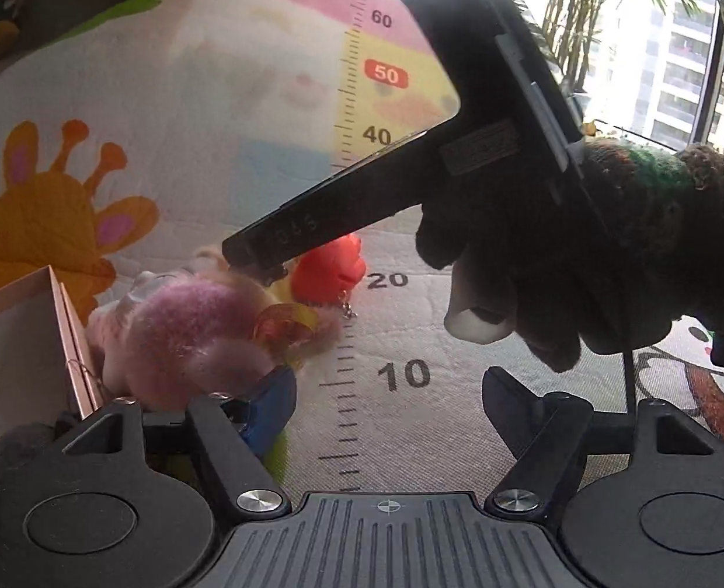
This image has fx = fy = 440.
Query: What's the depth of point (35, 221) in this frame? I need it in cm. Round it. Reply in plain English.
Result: In this image, the depth of point (35, 221) is roughly 31 centimetres.
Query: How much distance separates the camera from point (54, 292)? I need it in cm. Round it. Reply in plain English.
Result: The camera is separated from point (54, 292) by 21 centimetres.
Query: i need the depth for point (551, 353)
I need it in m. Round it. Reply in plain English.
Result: The range from the camera to point (551, 353) is 0.18 metres.
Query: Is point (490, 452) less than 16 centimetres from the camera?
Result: No.
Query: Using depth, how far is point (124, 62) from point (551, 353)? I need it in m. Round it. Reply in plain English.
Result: Measured point to point, point (124, 62) and point (551, 353) are 0.44 metres apart.
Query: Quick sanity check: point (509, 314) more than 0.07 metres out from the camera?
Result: Yes.
